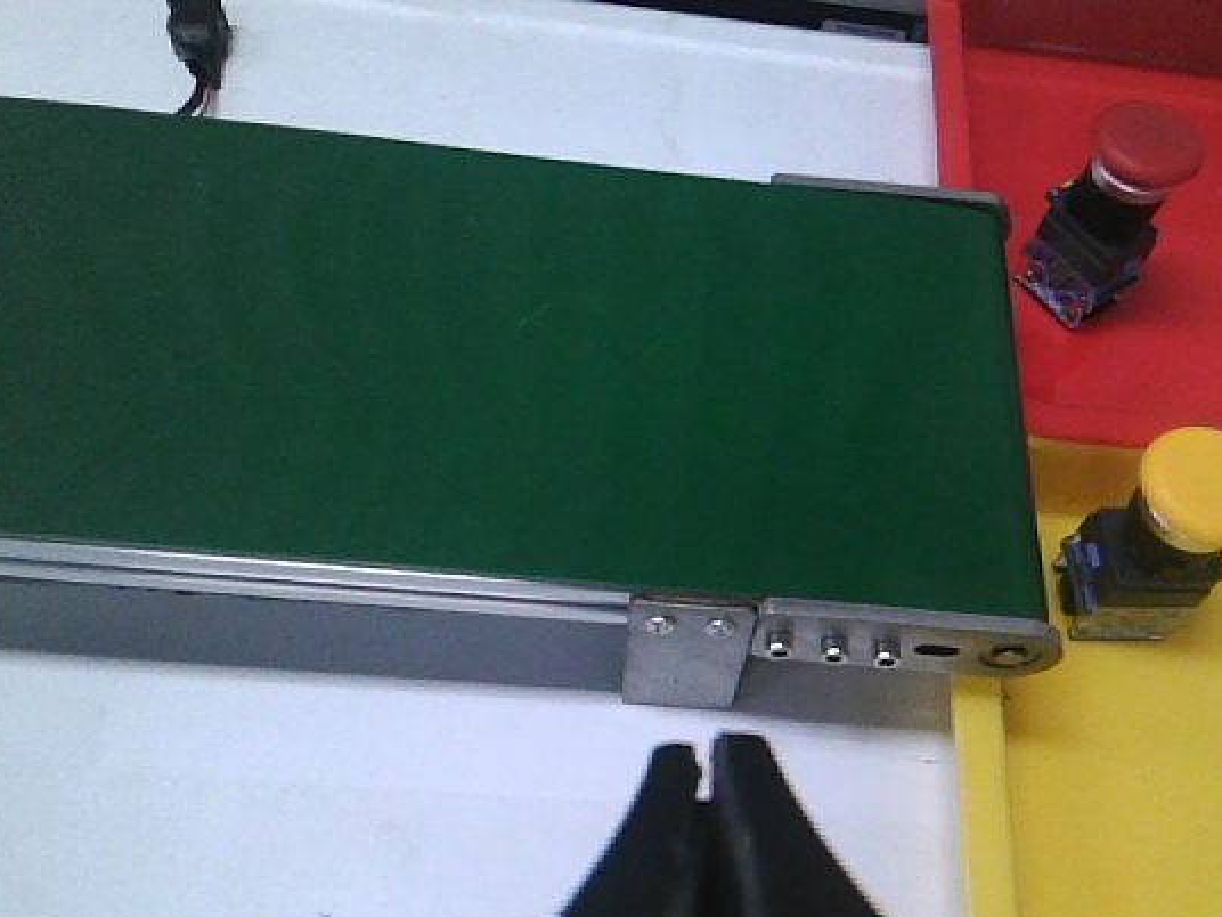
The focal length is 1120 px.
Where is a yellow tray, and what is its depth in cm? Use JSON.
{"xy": [1209, 911], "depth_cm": 32.5}
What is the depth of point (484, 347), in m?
0.319
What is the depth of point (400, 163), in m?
0.350
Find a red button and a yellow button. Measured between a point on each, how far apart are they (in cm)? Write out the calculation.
Red button: pixel (1150, 142), depth ≈ 37.7 cm
Yellow button: pixel (1209, 489), depth ≈ 30.8 cm
Offset across the image ≈ 11.8 cm
Depth offset = 37.7 − 30.8 = 6.9 cm
Distance = √(offset across the image² + depth offset²) = √(11.8² + 6.9²) = 13.7 cm
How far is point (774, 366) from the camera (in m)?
0.326
